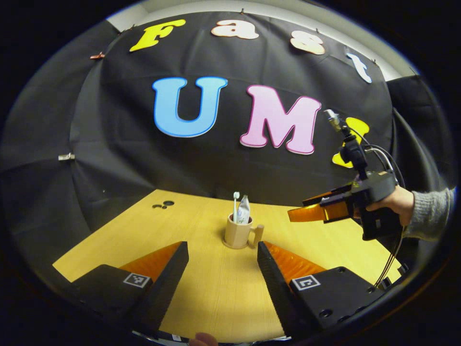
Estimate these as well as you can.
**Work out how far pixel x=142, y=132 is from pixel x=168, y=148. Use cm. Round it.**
16

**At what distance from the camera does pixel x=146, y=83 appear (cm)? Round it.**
53

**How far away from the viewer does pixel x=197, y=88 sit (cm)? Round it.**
56

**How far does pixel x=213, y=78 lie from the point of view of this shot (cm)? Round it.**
55

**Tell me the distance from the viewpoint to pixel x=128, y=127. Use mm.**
596

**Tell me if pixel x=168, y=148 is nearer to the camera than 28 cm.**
nope

